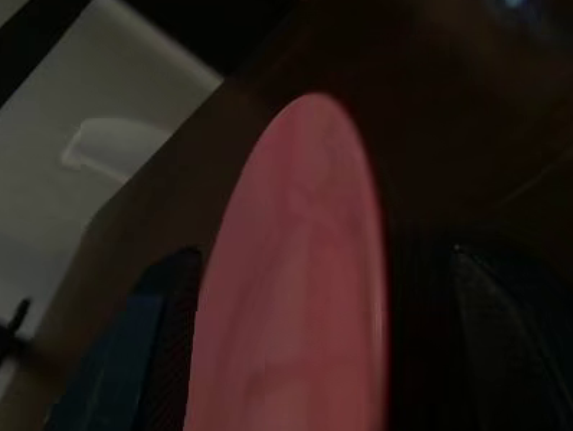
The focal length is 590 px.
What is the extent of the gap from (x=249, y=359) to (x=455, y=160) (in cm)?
11.2

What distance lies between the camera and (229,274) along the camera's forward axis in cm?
25.6

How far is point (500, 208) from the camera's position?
0.20 meters

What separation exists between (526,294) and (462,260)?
0.051 ft

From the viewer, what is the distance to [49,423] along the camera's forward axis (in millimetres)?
68

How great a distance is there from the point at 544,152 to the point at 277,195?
0.10 m

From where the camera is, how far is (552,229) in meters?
0.17

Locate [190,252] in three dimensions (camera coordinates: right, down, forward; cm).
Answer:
(-1.7, 0.6, 10.0)

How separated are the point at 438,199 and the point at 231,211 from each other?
86 millimetres

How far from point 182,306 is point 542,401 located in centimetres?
5.1

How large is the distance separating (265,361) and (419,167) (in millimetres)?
103

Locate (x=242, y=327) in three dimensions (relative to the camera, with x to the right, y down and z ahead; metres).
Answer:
(-0.018, 0.045, 0.239)

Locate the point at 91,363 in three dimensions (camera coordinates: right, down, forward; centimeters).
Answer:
(-2.5, 1.9, 7.5)

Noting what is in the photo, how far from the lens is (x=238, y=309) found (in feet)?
0.81

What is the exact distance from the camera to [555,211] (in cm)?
17.4

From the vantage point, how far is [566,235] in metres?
0.17

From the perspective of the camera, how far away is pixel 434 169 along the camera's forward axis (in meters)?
0.24

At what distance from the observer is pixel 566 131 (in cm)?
18.9
